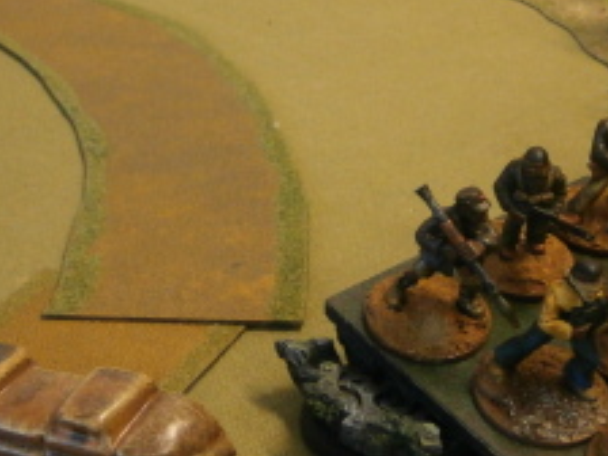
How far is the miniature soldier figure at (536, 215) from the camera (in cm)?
22.8
